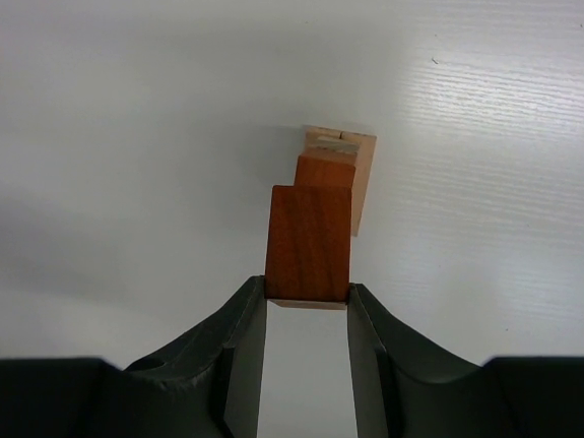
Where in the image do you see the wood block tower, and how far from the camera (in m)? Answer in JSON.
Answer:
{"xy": [337, 164], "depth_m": 0.200}

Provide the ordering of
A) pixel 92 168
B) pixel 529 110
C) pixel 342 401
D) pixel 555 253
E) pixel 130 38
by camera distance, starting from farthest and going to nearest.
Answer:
pixel 342 401
pixel 92 168
pixel 130 38
pixel 555 253
pixel 529 110

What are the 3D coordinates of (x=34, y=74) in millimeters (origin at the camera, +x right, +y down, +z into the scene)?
(-209, -117, 334)

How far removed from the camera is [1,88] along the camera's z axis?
0.345m

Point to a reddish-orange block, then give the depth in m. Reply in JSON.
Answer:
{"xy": [308, 243], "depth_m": 0.142}

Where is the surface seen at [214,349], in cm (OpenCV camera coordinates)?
(-1.6, 2.7, 8.2)

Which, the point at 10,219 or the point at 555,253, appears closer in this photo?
the point at 555,253

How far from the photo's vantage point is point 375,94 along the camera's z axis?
11.05 inches

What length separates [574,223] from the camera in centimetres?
27.7

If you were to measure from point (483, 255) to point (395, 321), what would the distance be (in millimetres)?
236

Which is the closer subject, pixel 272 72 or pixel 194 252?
pixel 272 72

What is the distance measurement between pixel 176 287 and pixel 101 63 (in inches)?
7.69

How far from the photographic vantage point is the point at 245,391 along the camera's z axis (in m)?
0.098

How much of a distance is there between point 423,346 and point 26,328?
474mm

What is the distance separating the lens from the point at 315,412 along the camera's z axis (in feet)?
1.260

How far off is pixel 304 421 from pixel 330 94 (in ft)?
1.014

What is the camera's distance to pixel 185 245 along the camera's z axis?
1.165 feet

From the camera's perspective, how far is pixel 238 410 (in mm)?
89

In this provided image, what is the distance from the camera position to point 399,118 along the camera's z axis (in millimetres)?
282
